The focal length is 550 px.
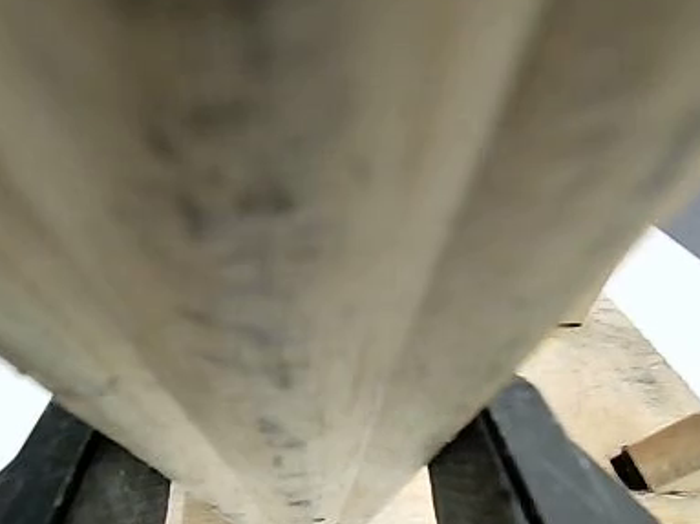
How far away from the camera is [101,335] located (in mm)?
48

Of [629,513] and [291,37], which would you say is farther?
[629,513]

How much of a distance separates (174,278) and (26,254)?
0.43 inches

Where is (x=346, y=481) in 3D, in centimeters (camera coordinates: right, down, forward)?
(0.0, 3.2, 7.8)

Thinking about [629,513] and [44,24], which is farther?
[629,513]

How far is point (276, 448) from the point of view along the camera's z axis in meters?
0.06

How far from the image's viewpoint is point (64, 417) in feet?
0.21

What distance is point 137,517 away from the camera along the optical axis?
6.9 cm

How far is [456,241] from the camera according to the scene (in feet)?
0.14

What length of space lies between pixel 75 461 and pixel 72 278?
2.8cm

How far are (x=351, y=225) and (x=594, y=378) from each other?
217mm

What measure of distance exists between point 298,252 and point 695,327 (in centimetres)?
34.2

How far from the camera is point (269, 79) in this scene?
3.1 centimetres

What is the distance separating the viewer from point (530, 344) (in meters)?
0.06

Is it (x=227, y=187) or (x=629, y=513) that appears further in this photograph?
(x=629, y=513)

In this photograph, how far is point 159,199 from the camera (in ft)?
0.12

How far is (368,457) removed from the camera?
7.2 cm

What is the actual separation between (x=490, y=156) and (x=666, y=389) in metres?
0.23

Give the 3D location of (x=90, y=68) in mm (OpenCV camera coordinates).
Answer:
(-14, -10, 30)

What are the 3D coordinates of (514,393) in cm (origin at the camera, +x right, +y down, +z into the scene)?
(2.1, 1.7, 7.2)

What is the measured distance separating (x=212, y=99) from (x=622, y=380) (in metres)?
0.23
